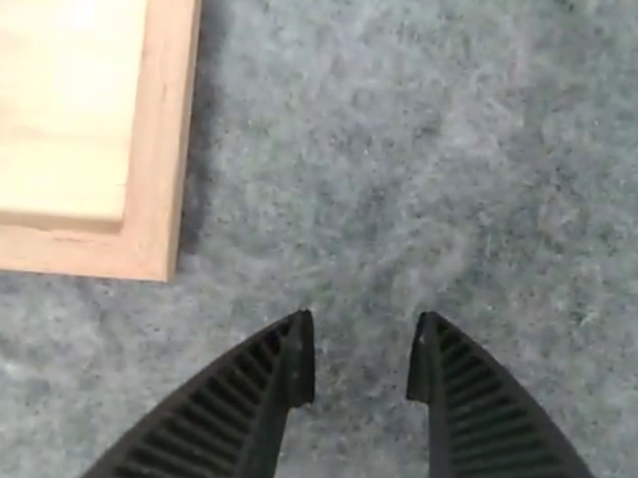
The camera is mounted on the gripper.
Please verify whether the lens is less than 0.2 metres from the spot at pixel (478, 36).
Yes
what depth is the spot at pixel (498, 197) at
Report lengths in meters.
0.144 metres
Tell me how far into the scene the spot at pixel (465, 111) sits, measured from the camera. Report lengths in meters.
0.144 metres
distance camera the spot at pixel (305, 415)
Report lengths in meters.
0.138 metres
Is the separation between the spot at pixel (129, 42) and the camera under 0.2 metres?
Yes
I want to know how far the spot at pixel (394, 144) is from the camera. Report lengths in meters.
0.142 metres
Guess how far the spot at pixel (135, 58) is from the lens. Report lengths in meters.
0.136 metres
